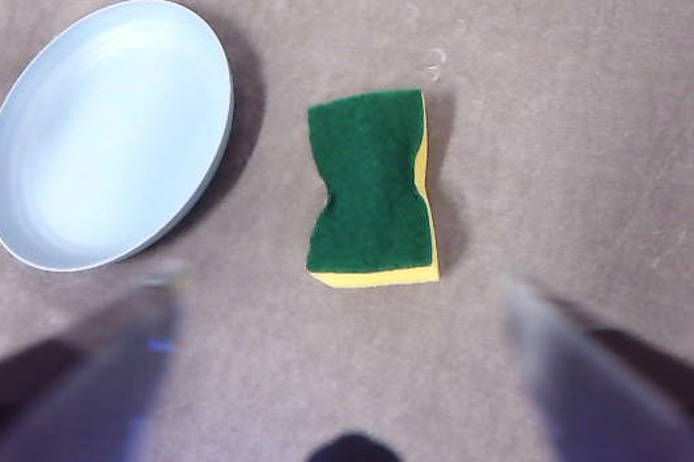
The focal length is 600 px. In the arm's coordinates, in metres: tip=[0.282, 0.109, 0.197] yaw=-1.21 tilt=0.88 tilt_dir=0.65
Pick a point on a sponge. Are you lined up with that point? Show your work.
Sponge: at (374, 237)
Going straight down, the gripper lands at: (463, 383)
Error right in the picture ≈ -0.034 m
Error up in the picture ≈ 0.066 m
Picture right, in the arm's axes = (cos(yaw), sin(yaw)) = (cos(-1.21), sin(-1.21)) = (0.353, -0.936)
Picture up, in the arm's axes = (-sin(yaw), cos(yaw)) = (0.936, 0.353)
Move = error right · picture right + error up · picture up = -0.034 · (0.353, -0.936) + 0.066 · (0.936, 0.353) = (0.050, 0.055) m
Target = tip + move = (0.282, 0.109) + (0.050, 0.055) = (0.332, 0.164) m
Length of the move = √(0.050² + 0.055²) = 0.074 m
Lined up (within 0.02 m)? 0.074 ≥ 0.02, so no
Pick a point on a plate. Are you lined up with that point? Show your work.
Plate: at (109, 138)
Going straight down, the gripper lands at: (463, 383)
Error right in the picture ≈ -0.240 m
Error up in the picture ≈ 0.173 m
Picture right, in the arm's axes = (cos(yaw), sin(yaw)) = (cos(-1.21), sin(-1.21)) = (0.353, -0.936)
Picture up, in the arm's axes = (-sin(yaw), cos(yaw)) = (0.936, 0.353)
Move = error right · picture right + error up · picture up = -0.240 · (0.353, -0.936) + 0.173 · (0.936, 0.353) = (0.077, 0.286) m
Target = tip + move = (0.282, 0.109) + (0.077, 0.286) = (0.359, 0.395) m
Length of the move = √(0.077² + 0.286²) = 0.296 m
Lined up (within 0.02 m)? 0.296 ≥ 0.02, so no
